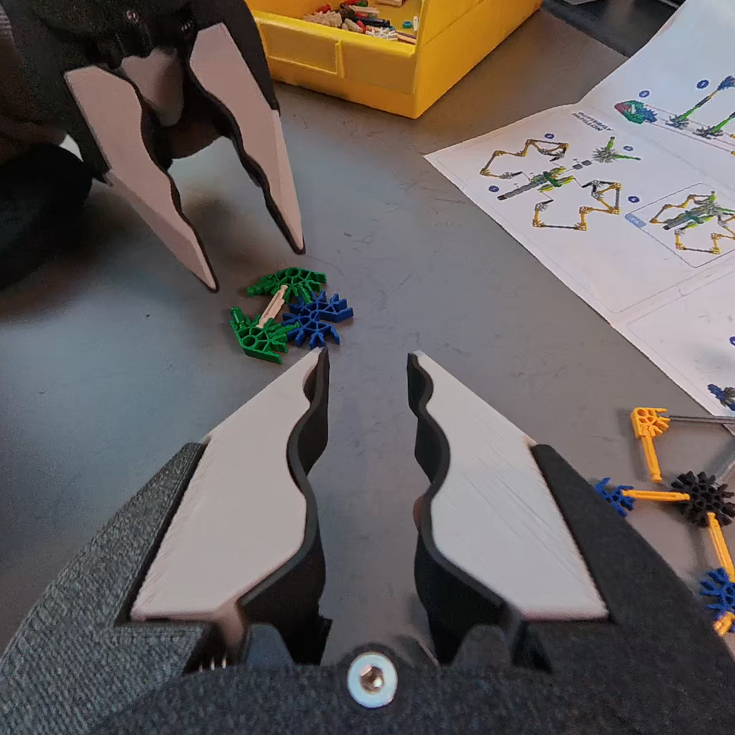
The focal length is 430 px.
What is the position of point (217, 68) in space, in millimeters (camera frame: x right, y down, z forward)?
(-68, -135, 212)

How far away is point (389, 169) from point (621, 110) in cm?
18.6

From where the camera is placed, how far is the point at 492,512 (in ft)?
0.252

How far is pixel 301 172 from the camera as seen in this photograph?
1.071ft

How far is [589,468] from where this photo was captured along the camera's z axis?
18.2 centimetres

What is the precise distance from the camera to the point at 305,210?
299 millimetres

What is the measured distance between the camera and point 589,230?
273mm

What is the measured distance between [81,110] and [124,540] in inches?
7.98

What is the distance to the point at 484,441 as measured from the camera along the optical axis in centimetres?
9.5

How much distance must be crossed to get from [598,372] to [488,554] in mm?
172

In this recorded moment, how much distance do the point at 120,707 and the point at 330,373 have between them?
0.569ft

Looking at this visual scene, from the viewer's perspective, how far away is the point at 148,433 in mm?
203

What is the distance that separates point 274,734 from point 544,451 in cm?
7.2

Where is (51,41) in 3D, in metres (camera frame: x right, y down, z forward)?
(-0.130, -0.133, 0.194)

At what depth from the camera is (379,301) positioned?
247 millimetres

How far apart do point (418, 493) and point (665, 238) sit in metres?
0.220

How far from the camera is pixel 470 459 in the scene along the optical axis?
90mm

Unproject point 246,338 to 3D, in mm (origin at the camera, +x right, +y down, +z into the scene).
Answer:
(-61, -13, 226)
